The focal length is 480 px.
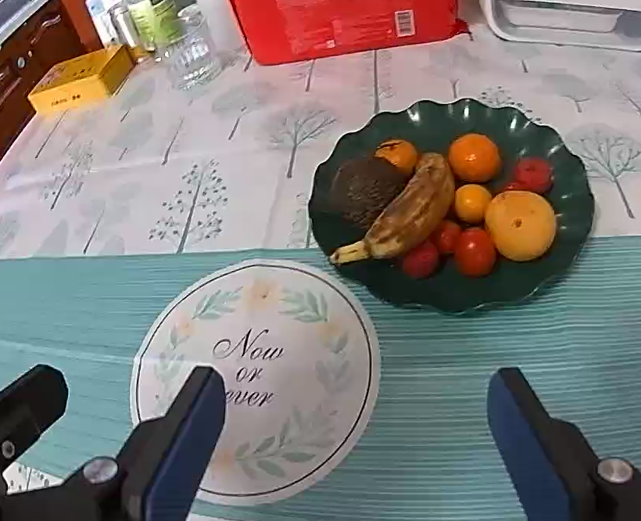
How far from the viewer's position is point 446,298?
33.0 cm

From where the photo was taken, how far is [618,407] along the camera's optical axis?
0.879 feet

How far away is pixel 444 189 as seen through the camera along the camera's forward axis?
0.347 m

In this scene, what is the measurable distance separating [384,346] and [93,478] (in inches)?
11.12

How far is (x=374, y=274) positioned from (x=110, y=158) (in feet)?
1.352

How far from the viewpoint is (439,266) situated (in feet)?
1.188

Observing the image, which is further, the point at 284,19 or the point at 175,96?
the point at 175,96

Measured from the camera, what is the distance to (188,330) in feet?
1.273

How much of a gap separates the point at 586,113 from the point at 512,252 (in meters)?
0.237

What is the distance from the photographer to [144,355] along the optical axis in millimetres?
383

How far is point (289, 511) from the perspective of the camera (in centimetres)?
28.5

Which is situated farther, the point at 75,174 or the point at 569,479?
the point at 75,174

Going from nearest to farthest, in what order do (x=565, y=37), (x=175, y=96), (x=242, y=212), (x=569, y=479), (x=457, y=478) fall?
1. (x=569, y=479)
2. (x=457, y=478)
3. (x=242, y=212)
4. (x=565, y=37)
5. (x=175, y=96)

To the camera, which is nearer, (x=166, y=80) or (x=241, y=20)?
(x=241, y=20)

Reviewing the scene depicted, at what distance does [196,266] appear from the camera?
428 mm

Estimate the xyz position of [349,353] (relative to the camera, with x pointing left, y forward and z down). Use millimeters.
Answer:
(-21, 345, 68)

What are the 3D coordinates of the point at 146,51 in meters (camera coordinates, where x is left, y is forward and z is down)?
(0.304, 0.726, -0.354)

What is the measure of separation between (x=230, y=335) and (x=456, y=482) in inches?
8.03

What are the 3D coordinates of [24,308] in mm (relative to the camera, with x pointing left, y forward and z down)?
(325, 450, 54)

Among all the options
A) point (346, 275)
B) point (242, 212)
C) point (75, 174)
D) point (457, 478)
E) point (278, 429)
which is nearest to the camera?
point (457, 478)

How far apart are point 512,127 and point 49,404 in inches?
16.90

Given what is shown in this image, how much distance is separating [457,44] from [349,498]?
1.783ft

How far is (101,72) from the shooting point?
664mm
